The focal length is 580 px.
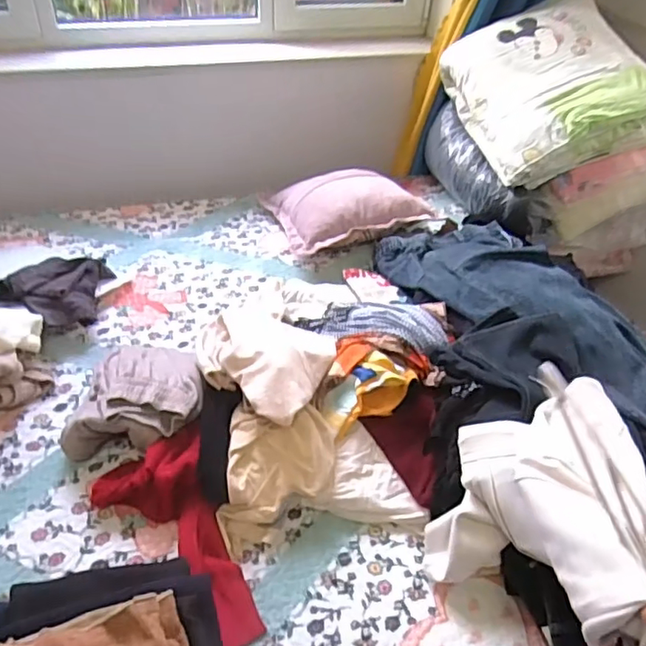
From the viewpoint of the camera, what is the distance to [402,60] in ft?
6.789

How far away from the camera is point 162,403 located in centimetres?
101.9

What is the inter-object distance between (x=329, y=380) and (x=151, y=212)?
969 mm

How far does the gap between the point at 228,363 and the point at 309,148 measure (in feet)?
4.805

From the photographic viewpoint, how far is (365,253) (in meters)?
1.582

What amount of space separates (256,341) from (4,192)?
1331 mm

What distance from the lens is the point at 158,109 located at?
2.033 m

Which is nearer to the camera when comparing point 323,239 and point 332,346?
point 332,346

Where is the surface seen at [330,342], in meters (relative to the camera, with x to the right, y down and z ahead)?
(0.014, 0.038, 1.132)

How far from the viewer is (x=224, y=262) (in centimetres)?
154.7

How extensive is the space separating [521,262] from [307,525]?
741 millimetres

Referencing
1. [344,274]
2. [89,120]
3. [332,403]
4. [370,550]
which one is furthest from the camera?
[89,120]

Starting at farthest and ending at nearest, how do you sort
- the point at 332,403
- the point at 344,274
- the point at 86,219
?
the point at 86,219 → the point at 344,274 → the point at 332,403

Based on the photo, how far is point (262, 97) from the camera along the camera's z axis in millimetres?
2121

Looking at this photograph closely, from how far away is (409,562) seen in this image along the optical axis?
940mm

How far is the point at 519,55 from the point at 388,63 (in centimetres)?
63.2

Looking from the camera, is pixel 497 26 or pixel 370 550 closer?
pixel 370 550

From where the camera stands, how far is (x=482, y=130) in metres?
1.589

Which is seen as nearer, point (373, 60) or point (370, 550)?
point (370, 550)

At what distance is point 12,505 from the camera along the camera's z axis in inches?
39.56

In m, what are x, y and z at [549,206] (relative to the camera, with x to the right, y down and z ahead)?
(0.623, -0.320, 1.592)

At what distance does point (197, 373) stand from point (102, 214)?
0.866 meters

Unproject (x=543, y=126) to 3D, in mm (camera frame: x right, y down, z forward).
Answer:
(567, -504, 1486)
